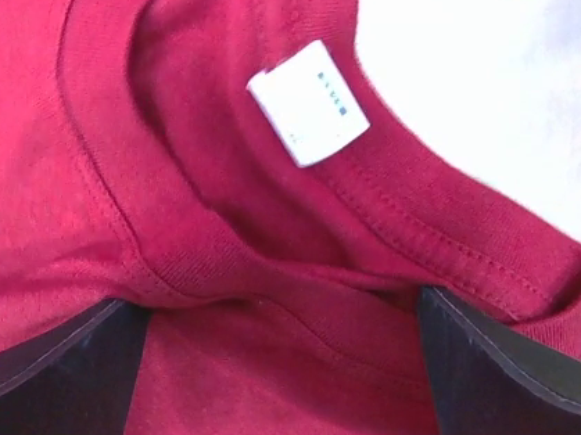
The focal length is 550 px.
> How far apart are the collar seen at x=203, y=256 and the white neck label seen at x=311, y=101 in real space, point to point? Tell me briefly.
~0.046 metres
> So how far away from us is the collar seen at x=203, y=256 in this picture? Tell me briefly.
Somewhere near 0.136 metres.
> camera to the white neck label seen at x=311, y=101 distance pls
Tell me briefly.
0.128 metres from the camera.
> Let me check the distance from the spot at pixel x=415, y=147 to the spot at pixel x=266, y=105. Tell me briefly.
Approximately 0.040 metres.
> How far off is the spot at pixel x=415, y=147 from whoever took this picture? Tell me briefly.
Depth: 0.139 metres.
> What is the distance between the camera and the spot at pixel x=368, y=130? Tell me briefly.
The depth is 0.138 metres.
